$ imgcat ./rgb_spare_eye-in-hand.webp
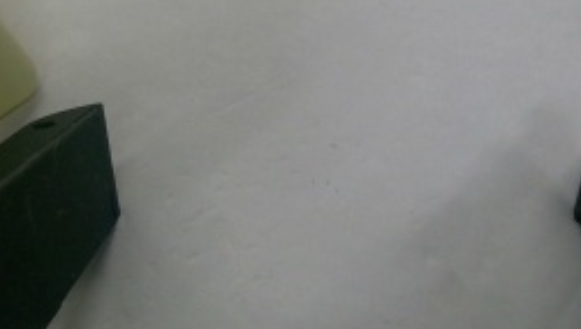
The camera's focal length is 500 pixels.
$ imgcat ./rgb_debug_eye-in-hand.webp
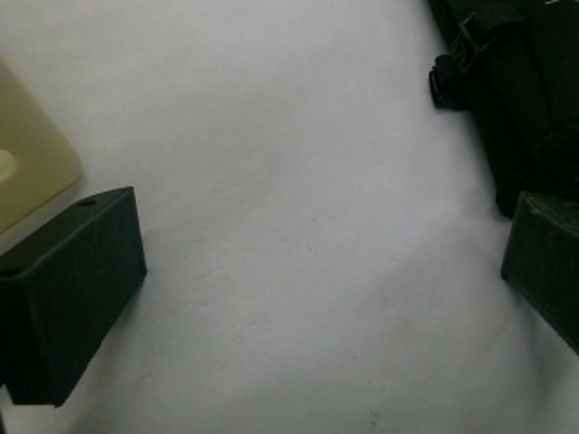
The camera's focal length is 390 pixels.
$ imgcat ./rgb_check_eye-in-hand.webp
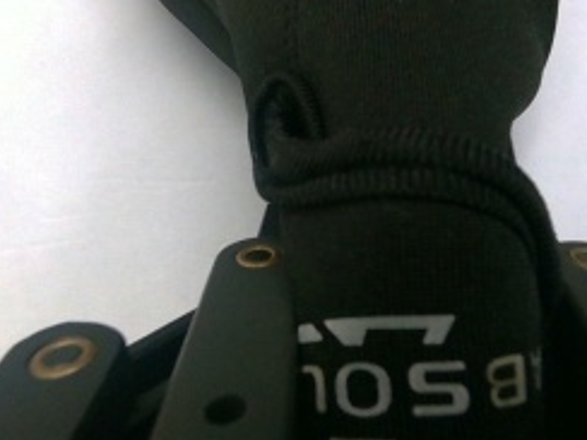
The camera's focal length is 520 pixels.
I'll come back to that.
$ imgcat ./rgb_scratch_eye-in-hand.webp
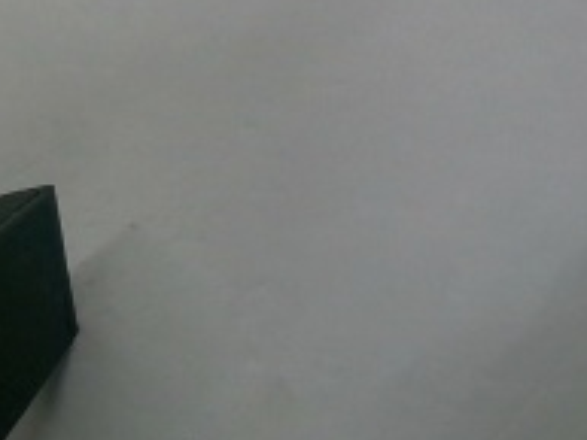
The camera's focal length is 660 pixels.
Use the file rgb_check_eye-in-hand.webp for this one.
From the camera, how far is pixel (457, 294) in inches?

2.4

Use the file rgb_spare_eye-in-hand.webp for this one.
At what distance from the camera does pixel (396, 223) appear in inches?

3.8

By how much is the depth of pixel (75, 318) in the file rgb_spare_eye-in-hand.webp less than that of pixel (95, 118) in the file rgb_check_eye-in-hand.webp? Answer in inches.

1.6

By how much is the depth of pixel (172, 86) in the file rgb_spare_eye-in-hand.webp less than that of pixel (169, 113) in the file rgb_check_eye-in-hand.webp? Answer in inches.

0.9

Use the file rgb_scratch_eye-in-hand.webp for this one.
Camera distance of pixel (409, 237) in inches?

4.0

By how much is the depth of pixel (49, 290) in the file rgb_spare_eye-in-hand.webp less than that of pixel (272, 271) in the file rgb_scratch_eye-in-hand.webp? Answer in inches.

1.2

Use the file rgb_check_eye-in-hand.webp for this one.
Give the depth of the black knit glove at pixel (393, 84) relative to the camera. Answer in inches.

2.6

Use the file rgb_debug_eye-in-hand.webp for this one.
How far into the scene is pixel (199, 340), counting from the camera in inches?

3.6

